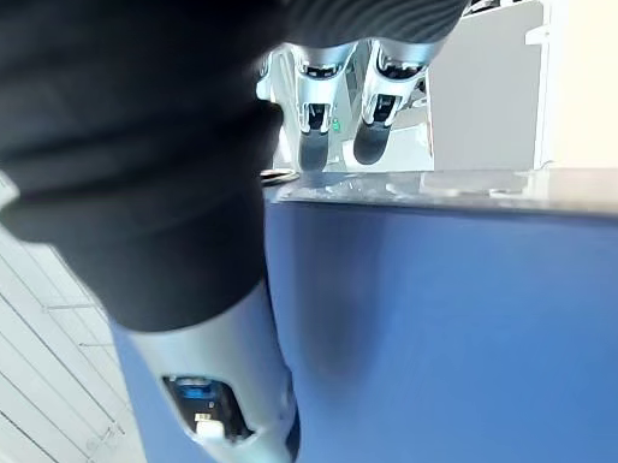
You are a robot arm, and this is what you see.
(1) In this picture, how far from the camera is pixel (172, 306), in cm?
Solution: around 6.3 cm
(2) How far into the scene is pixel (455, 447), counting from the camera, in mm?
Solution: around 168 mm
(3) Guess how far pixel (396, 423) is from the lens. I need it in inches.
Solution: around 7.0 in
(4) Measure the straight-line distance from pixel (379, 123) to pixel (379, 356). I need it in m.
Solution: around 0.108 m
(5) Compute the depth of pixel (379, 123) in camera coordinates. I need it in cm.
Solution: around 18.2 cm
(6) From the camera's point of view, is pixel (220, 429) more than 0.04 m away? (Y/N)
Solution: Y
